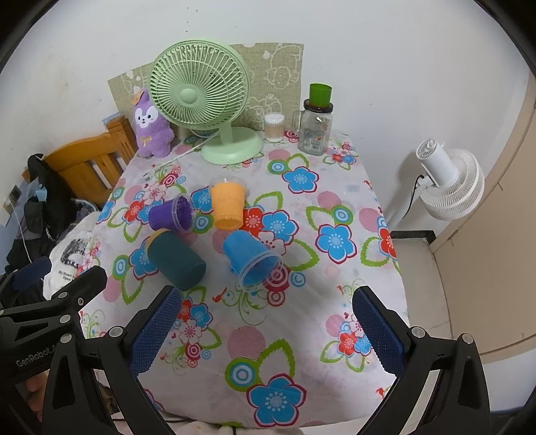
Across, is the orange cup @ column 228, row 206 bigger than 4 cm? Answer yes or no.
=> Yes.
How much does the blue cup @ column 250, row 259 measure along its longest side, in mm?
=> 91 mm.
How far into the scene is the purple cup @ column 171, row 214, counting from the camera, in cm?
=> 33.8 cm.
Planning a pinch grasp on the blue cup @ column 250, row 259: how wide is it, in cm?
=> 6.1 cm.
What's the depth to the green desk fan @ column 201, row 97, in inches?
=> 12.4 in.
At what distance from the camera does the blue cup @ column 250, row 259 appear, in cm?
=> 28.4 cm.
